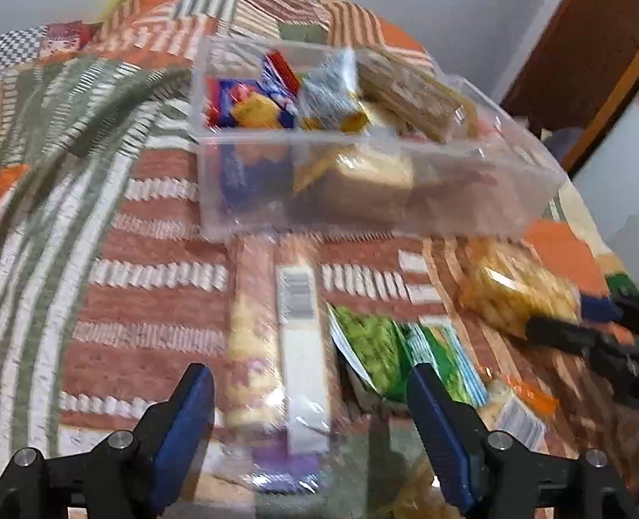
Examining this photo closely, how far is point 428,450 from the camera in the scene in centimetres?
8.6

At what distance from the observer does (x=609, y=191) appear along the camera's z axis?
0.980m

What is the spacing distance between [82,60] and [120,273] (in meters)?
0.219

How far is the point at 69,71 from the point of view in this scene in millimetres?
217

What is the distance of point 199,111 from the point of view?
14.7 cm

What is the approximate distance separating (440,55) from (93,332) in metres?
2.180

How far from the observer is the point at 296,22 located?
1.816 feet

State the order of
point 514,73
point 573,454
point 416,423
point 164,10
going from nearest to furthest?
1. point 416,423
2. point 573,454
3. point 164,10
4. point 514,73

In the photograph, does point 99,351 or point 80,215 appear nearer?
point 99,351

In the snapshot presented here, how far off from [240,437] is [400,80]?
0.215 m

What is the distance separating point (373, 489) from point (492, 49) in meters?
2.415

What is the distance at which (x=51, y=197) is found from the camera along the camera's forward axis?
0.188 metres

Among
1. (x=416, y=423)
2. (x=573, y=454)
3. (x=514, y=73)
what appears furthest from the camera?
(x=514, y=73)

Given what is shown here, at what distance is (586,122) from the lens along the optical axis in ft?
4.769

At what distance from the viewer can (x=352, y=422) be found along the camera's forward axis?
0.454 feet

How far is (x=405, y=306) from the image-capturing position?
0.632 feet

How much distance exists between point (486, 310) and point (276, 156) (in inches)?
5.54

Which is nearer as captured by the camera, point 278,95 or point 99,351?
point 99,351

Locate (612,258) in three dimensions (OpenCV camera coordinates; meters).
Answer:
(0.352, -0.007, 0.319)

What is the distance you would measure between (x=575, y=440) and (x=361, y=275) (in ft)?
0.524

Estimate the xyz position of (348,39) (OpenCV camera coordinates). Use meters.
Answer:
(0.059, -0.435, 0.602)

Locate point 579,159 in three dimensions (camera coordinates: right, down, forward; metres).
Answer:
(1.025, -0.410, 1.088)
